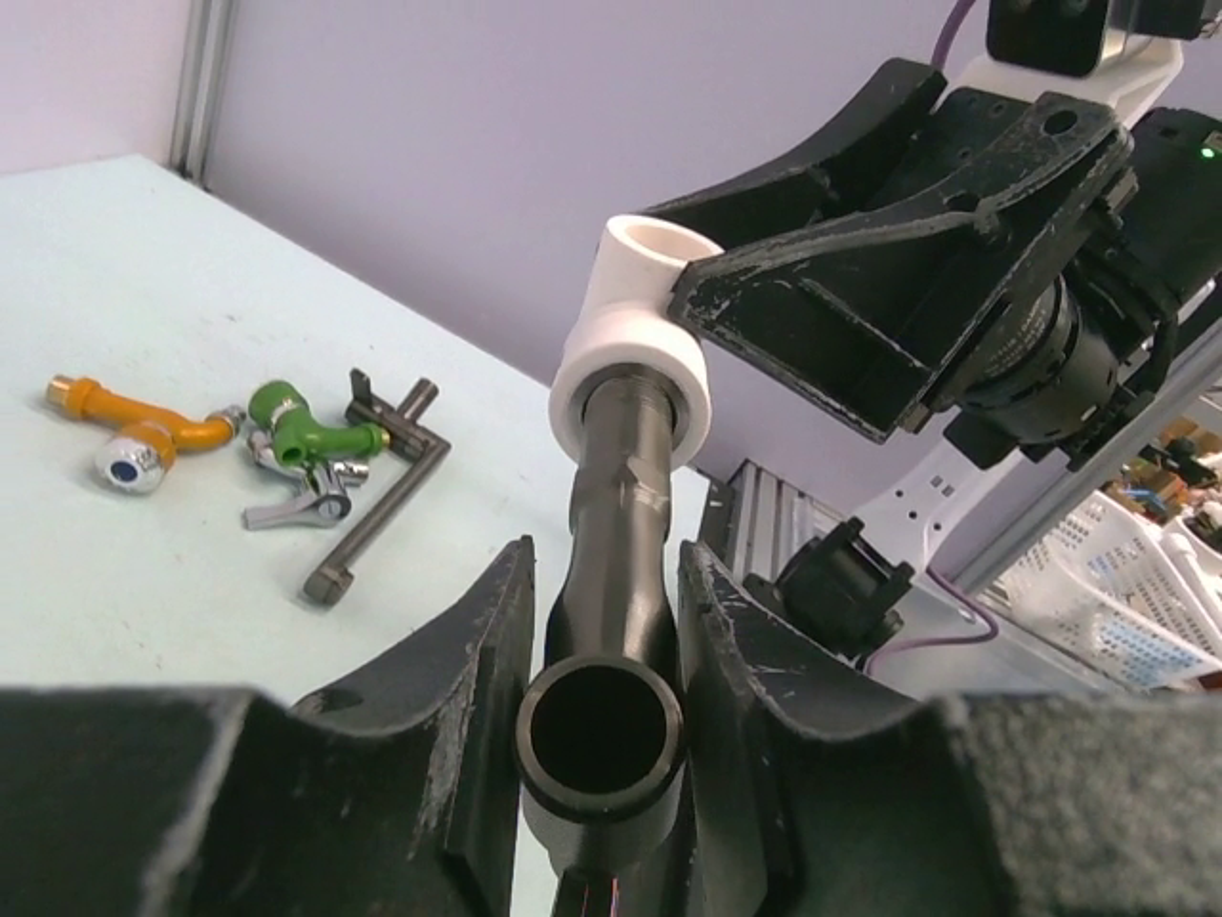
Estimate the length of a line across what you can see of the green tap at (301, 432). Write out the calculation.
Actual size ≈ 8.2 cm
Edge pixels: (248, 407), (352, 456)
Apparent size = √((352 − 248)² + (456 − 407)²) = 115 px
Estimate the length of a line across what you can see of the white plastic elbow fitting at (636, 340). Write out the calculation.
Actual size ≈ 3.1 cm
Edge pixels: (570, 335), (699, 345)
Apparent size = √((699 − 570)² + (345 − 335)²) = 129 px
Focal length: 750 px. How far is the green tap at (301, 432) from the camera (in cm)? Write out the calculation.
Depth = focal length × actual size ÷ apparent size = 750 × 8.2 ÷ 115 = 53.5 cm
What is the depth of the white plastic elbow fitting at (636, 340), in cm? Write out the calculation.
Depth = focal length × actual size ÷ apparent size = 750 × 3.1 ÷ 129 = 18.0 cm
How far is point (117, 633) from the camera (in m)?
0.399
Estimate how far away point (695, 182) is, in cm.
73.8
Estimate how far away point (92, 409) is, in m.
0.483
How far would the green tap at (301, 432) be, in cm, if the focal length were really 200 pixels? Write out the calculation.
Depth = focal length × actual size ÷ apparent size = 200 × 8.2 ÷ 115 = 14.3 cm
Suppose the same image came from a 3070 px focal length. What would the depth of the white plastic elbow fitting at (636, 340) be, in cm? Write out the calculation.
Depth = focal length × actual size ÷ apparent size = 3070 × 3.1 ÷ 129 = 73.8 cm
